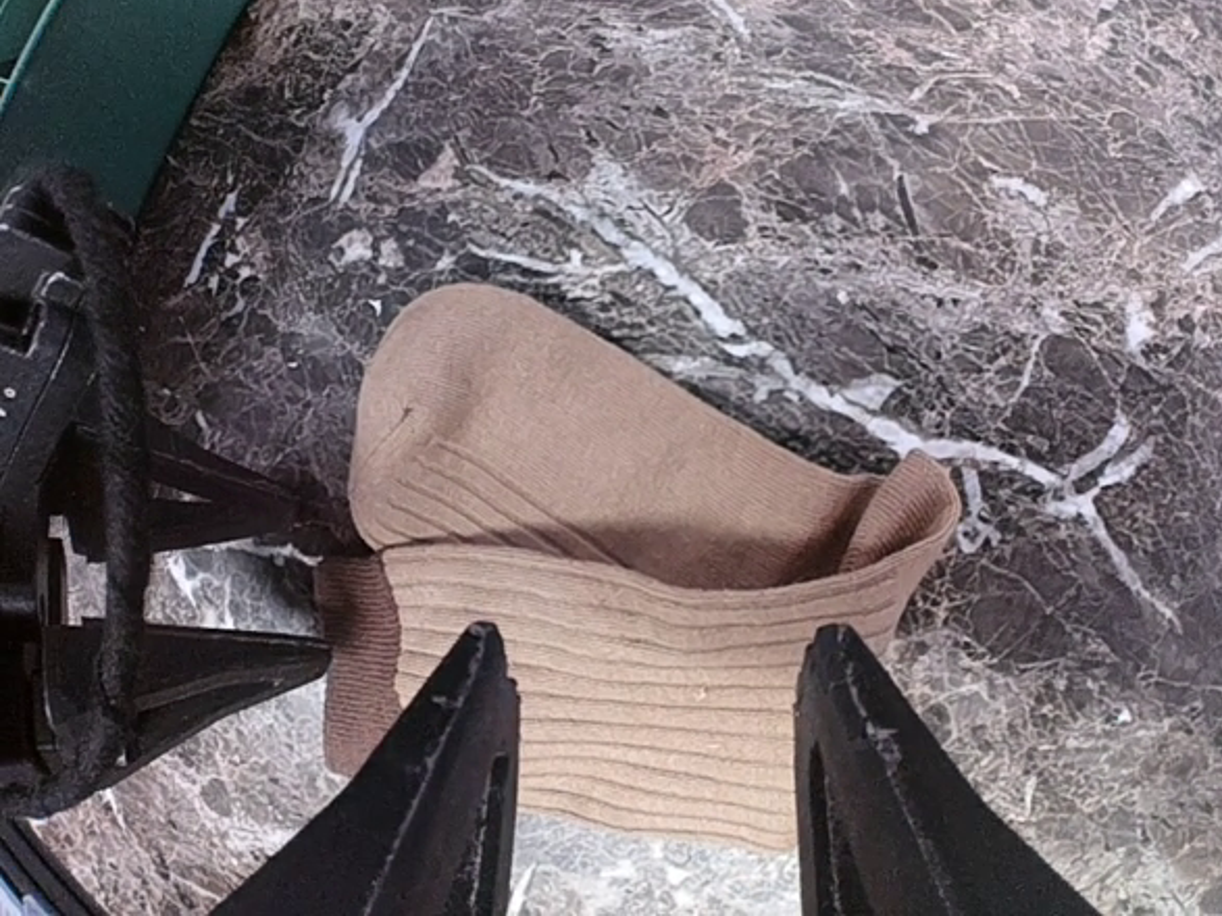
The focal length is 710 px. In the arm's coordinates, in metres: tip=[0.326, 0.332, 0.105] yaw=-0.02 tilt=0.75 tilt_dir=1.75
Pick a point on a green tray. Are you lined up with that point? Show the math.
Green tray: pixel (121, 9)
Spot straight below the gripper: (713, 601)
Gap right in the image ≈ -0.193 m
Gap up in the image ≈ 0.183 m
Image right, in the arm's axes = (cos(yaw), sin(yaw)) = (cos(-0.02), sin(-0.02)) = (1.000, -0.020)
Image up, in the arm's axes = (-sin(yaw), cos(yaw)) = (0.020, 1.000)
Move = gap right × image right + gap up × image up = -0.193 × (1.000, -0.020) + 0.183 × (0.020, 1.000) = (-0.189, 0.187) m
Goal = tip + move = (0.326, 0.332) + (-0.189, 0.187) = (0.137, 0.519) m
Distance to move = √((-0.189)² + 0.187²) = 0.266 m
Lined up (within 0.02 m)? 0.266 ≥ 0.02, so no
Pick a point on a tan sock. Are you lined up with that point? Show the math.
Tan sock: pixel (631, 479)
Spot straight below the gripper: (713, 601)
Gap right in the image ≈ -0.022 m
Gap up in the image ≈ 0.027 m
Image right, in the arm's axes = (cos(yaw), sin(yaw)) = (cos(-0.02), sin(-0.02)) = (1.000, -0.020)
Image up, in the arm's axes = (-sin(yaw), cos(yaw)) = (0.020, 1.000)
Move = gap right × image right + gap up × image up = -0.022 × (1.000, -0.020) + 0.027 × (0.020, 1.000) = (-0.021, 0.027) m
Goal = tip + move = (0.326, 0.332) + (-0.021, 0.027) = (0.305, 0.359) m
Distance to move = √((-0.021)² + 0.027²) = 0.034 m
Lined up (within 0.02 m)? 0.034 ≥ 0.02, so no
